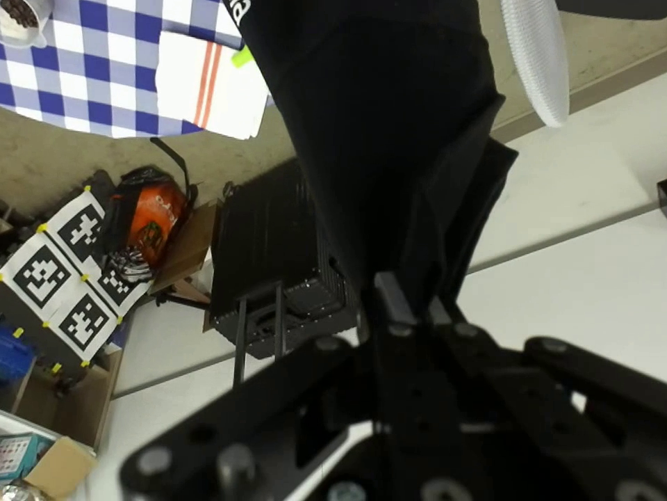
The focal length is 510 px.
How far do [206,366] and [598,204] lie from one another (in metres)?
1.380

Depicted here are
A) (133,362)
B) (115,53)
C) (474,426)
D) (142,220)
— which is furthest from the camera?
(133,362)

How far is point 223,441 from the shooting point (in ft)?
0.291

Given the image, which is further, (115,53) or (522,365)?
(115,53)

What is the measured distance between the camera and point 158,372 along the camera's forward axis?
196.8 centimetres

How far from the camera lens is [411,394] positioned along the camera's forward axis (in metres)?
0.098

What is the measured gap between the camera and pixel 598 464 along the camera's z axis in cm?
8.0

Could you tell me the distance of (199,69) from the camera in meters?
0.796

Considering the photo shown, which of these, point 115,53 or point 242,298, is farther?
point 242,298

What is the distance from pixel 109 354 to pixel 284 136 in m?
1.197

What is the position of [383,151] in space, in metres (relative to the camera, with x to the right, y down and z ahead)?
(0.020, -0.041, 0.214)

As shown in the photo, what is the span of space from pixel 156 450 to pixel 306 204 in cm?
153.0

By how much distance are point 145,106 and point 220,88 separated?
14.7 cm

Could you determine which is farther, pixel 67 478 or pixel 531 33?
pixel 67 478

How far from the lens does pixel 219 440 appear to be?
0.089 m

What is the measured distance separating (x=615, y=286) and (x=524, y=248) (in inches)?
10.13

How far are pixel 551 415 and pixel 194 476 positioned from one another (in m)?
0.063

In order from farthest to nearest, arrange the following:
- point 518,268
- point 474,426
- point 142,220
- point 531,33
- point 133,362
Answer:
point 133,362, point 142,220, point 518,268, point 531,33, point 474,426

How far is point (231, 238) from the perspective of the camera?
5.609ft

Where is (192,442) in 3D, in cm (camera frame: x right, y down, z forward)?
(-2.5, 3.4, 8.8)

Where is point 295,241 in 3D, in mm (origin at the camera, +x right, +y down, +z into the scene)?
(-115, -28, 1531)

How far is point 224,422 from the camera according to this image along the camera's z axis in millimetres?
93

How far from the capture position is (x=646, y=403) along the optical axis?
10.7 centimetres
